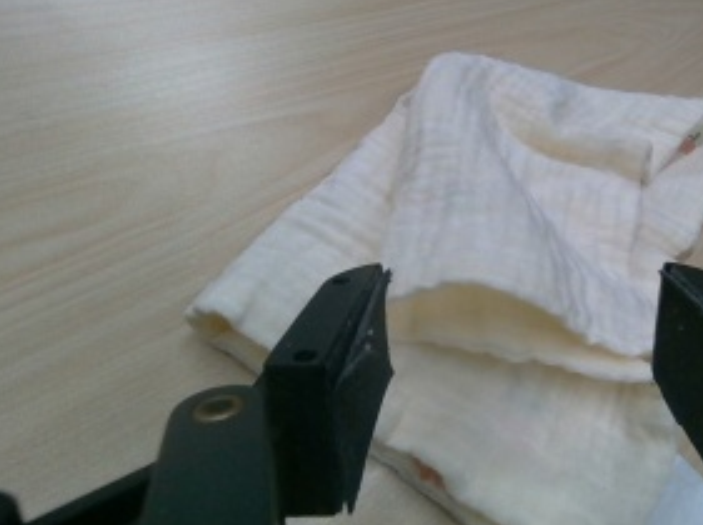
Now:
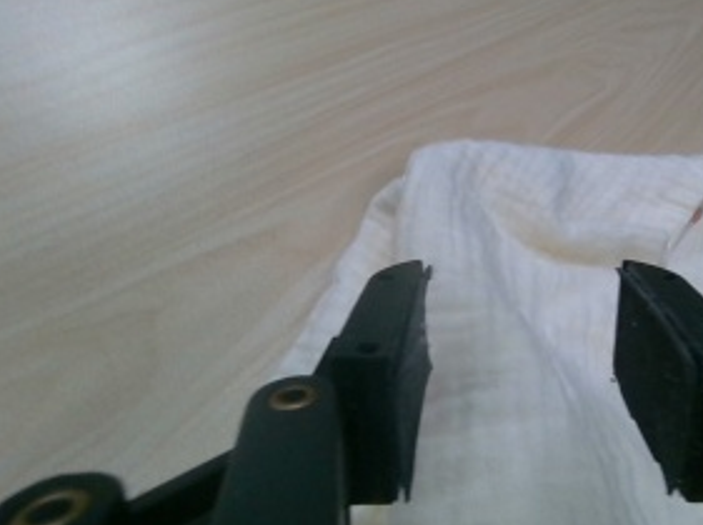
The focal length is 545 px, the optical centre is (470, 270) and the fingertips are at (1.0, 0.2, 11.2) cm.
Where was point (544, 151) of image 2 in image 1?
[549, 75]
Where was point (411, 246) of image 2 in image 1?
[425, 125]
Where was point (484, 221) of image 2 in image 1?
[487, 112]
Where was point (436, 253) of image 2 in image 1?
[440, 126]
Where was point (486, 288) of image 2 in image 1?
[483, 156]
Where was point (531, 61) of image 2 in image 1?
[556, 24]
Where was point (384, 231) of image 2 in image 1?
[401, 117]
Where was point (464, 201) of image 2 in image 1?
[470, 90]
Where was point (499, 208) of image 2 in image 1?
[503, 111]
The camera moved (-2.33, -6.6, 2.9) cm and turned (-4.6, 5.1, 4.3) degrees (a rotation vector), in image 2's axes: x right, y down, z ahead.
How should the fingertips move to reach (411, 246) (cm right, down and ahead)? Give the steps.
Match in image 1: (425, 125)
Lens distortion: small
With the camera's turn undone = (425, 125) rotated by (4.6, -5.1, -4.3) degrees = (361, 81)
Disparity in y = 81 - 246 = -165 px
Pixels from centre = 81 - 270 = -189 px
Depth = (focal length × move down - pixels from centre × move ahead) / disparity = (545 × (-6.6) - (-189) × 2.9) / (-165) = (-3597 - (-548.1)) / (-165) = -3048.9 / (-165) = 18.5 cm
Right of the camera = (x - centre x) × depth / focal length = (411 - 470) × 18.5 / 545 = -2.0 cm
Down from the camera = (y - centre y) × depth / focal length = (246 - 270) × 18.5 / 545 = -0.8 cm
Offset = (right, down, depth) - fingertips = (-2.0, -0.8, 18.5) - (1.0, 0.2, 11.2) = (-3.0, -1.0, 7.3) cm
Between the fingers? no
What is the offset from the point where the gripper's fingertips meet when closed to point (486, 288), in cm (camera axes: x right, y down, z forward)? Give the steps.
Match in image 1: (483, 156)
Lens distortion: small
With the camera's turn undone = (483, 156) rotated by (4.6, -5.1, -4.3) degrees = (424, 110)
Disparity in y = 110 - 288 = -178 px
Pixels from centre = 110 - 270 = -160 px
Depth = (focal length × move down - pixels from centre × move ahead) / disparity = (545 × (-6.6) - (-160) × 2.9) / (-178) = (-3597 - (-464)) / (-178) = -3133 / (-178) = 17.6 cm
Right of the camera = (x - centre x) × depth / focal length = (486 - 470) × 17.6 / 545 = 0.5 cm
Down from the camera = (y - centre y) × depth / focal length = (288 - 270) × 17.6 / 545 = 0.6 cm
Offset = (right, down, depth) - fingertips = (0.5, 0.6, 17.6) - (1.0, 0.2, 11.2) = (-0.5, 0.4, 6.4) cm
Between the fingers? no
